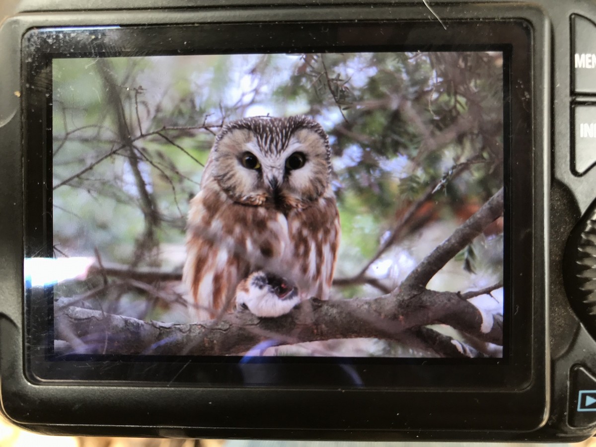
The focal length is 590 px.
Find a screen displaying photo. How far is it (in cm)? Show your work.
Position in the image: (279, 205)
Edges: (54, 208), (501, 201)
Apparent span = sqrt((501 - 54)**2 + (208 - 201)**2) = 447 px
Actual span ~ 6.3 cm
Distance from the camera = focal length * actual span / apparent span = 590 * 6.3 / 447 = 8.3 cm
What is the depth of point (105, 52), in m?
0.083
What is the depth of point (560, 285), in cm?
8.3
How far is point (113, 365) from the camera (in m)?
0.084
